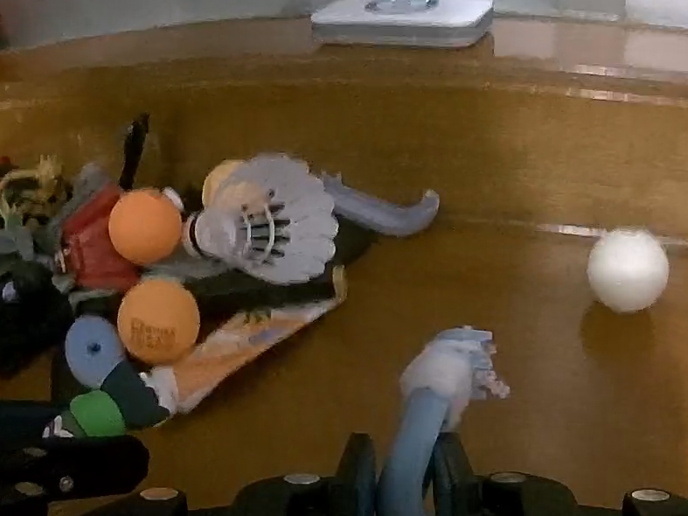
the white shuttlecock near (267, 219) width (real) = 6.5 cm
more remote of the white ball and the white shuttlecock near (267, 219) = the white shuttlecock
